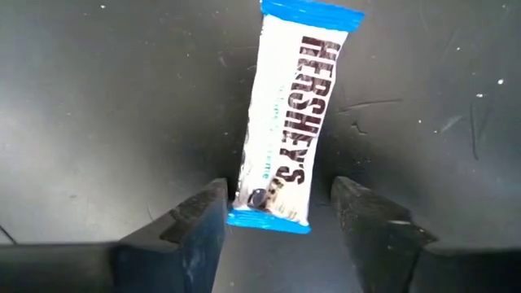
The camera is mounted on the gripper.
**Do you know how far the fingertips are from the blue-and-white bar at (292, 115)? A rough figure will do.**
3 centimetres.

